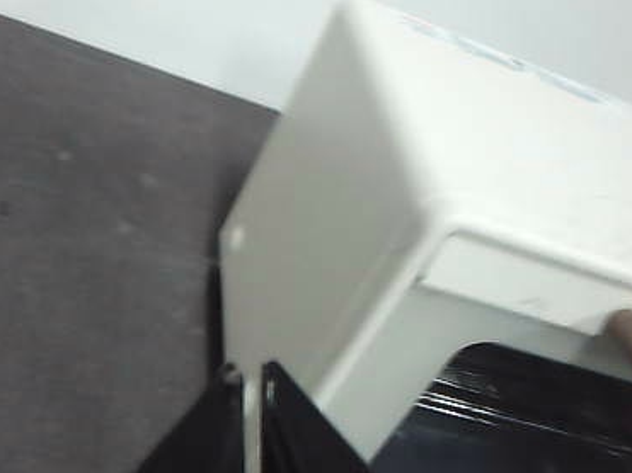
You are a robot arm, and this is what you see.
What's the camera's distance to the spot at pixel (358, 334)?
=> approximately 28.3 centimeters
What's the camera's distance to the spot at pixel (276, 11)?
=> approximately 69.1 centimeters
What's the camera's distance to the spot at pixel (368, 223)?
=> approximately 29.4 centimeters
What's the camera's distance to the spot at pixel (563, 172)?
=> approximately 32.5 centimeters
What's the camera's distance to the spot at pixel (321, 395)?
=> approximately 30.0 centimeters
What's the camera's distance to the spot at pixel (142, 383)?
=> approximately 41.3 centimeters
